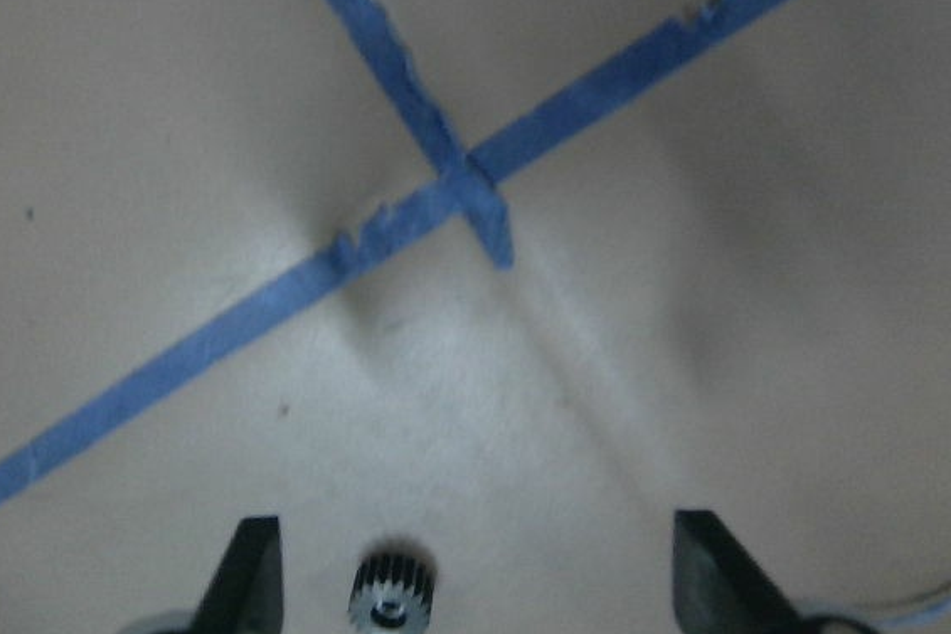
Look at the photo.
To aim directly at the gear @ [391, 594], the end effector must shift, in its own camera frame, down.
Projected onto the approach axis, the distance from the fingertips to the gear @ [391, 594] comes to 40 millimeters.
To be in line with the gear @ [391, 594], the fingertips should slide 19 millimeters to the left.
